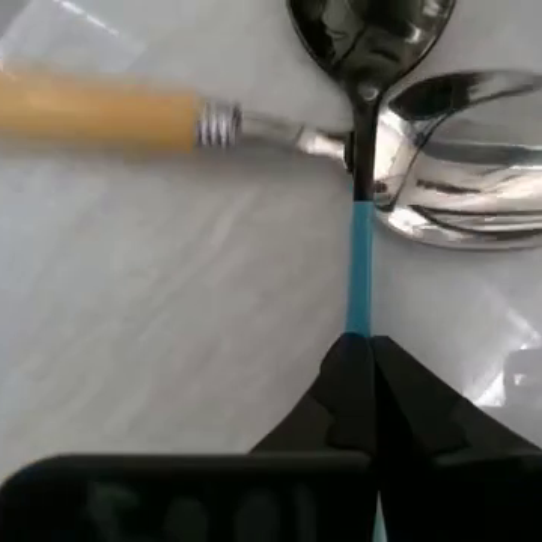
- Someone behind the camera is looking at the orange-handled spoon at pixel (17, 103). Which way should they turn their head to see the silver spoon at pixel (520, 157), left or right?
= right
- Turning the photo 90 degrees so its right edge becomes the bottom, would the orange-handled spoon at pixel (17, 103) be above or below the gripper?
= above
